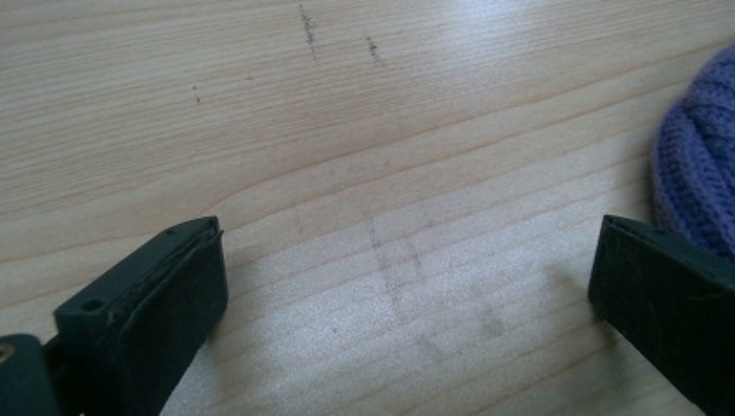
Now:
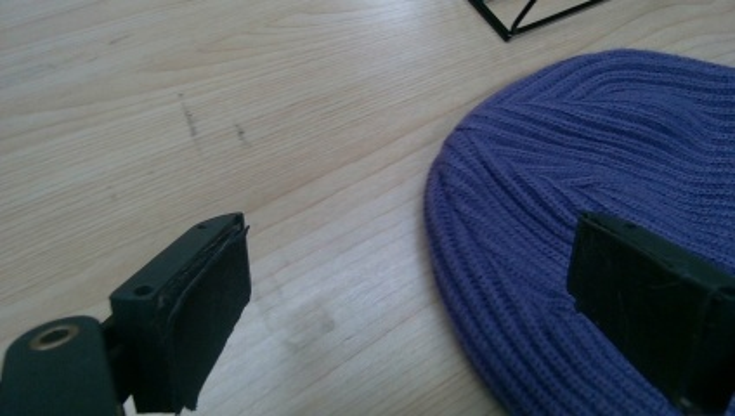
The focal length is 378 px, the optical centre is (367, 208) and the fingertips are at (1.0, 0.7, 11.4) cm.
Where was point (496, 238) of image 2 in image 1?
out of view
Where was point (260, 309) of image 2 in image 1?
[387, 283]
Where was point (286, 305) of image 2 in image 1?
[427, 285]
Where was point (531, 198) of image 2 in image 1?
out of view
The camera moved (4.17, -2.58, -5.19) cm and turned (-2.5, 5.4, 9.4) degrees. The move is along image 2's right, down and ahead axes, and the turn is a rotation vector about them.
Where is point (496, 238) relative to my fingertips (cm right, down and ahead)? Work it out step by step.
Same point in image 1: out of view, so can't triangulate
Depth by eye ≈ 15.1 cm
Right of the camera = (x − centre x) × depth / focal length = (496 − 367) × 15.1 / 378 = 5.2 cm
Down from the camera = (y − centre y) × depth / focal length = (238 − 208) × 15.1 / 378 = 1.2 cm
Offset = (right, down, depth) − fingertips = (5.2, 1.2, 15.1) − (1.0, 0.7, 11.4) = (4.2, 0.5, 3.7) cm
Between the fingers? no
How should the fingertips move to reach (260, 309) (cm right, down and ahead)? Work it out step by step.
Same point in image 1: (387, 283)
Lens distortion: small
With the camera's turn undone = (387, 283) rotated by (2.5, -5.4, -9.4) degrees = (362, 265)
Shift in x = 362 − 260 = 102 px
Pixels from centre = 362 − 367 = -5 px
Depth = (focal length × move right − pixels from centre × move ahead) / shift = (378 × 4.17 − (-5) × (-5.19)) / 102 = (1576.26 − 25.95) / 102 = 1550.31 / 102 = 15.2 cm
Right of the camera = (x − centre x) × depth / focal length = (260 − 367) × 15.2 / 378 = -4.3 cm
Down from the camera = (y − centre y) × depth / focal length = (309 − 208) × 15.2 / 378 = 4.1 cm
Offset = (right, down, depth) − fingertips = (-4.3, 4.1, 15.2) − (1.0, 0.7, 11.4) = (-5.3, 3.4, 3.8) cm
Between the fingers? no
